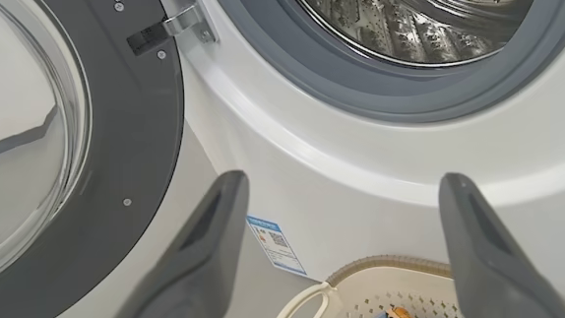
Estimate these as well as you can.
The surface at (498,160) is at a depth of 36.5 centimeters.
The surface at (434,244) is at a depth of 45.5 centimeters.
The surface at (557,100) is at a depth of 30.2 centimeters.
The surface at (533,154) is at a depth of 34.1 centimeters.
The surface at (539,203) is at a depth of 34.7 centimeters.
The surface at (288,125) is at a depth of 49.0 centimeters.
